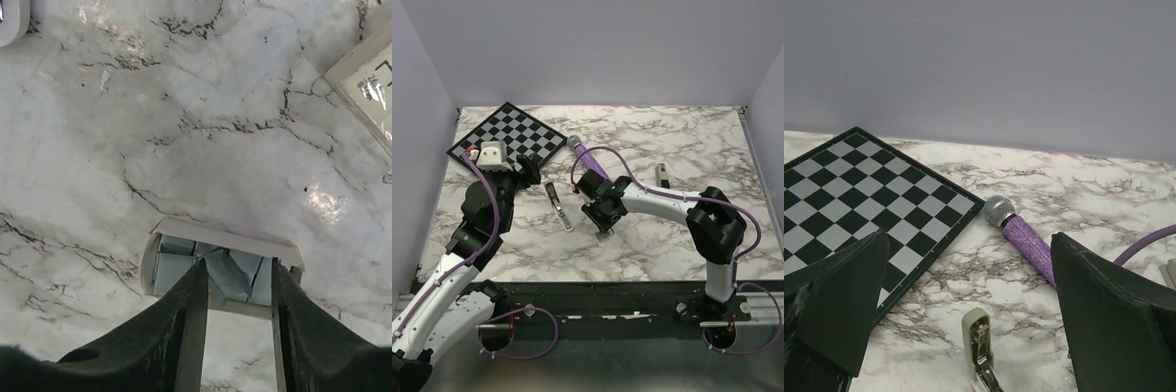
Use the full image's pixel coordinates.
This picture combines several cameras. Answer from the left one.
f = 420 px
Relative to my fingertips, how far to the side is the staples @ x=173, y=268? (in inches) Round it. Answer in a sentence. The lateral offset of the staples @ x=173, y=268 from the gripper fingertips is 1 inch to the left.
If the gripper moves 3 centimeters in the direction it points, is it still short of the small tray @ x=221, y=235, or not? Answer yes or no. no
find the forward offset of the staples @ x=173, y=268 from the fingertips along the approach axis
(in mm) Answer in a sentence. The fingertips would come level with the staples @ x=173, y=268 after a forward move of 8 millimeters.
